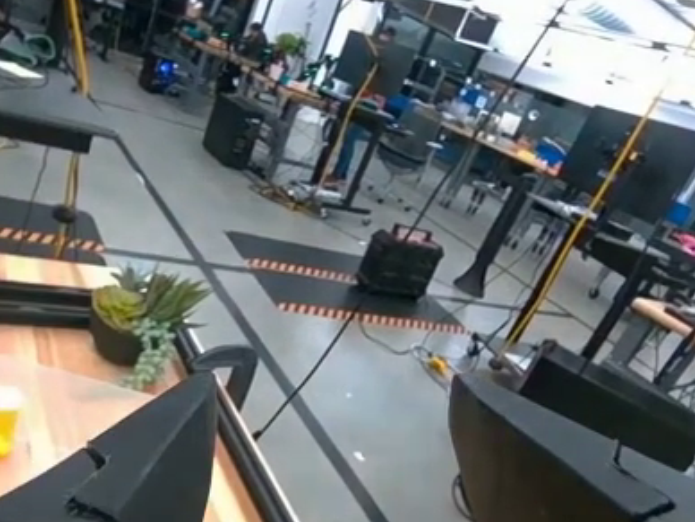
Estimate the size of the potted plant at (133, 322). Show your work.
Real size ≈ 12.1 cm
Edges: (111, 361), (162, 273)
Size in the image = √((162 - 111)² + (361 - 273)²) = 102 px
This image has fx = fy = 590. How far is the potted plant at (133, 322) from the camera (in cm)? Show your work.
Distance = focal length × real size / size in the image = 590 × 12.1 / 102 = 70.0 cm
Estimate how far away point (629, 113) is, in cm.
267.7
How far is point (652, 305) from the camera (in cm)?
231.8
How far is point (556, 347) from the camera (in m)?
2.330
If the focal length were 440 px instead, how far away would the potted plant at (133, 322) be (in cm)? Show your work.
Distance = focal length × real size / size in the image = 440 × 12.1 / 102 = 52.2 cm
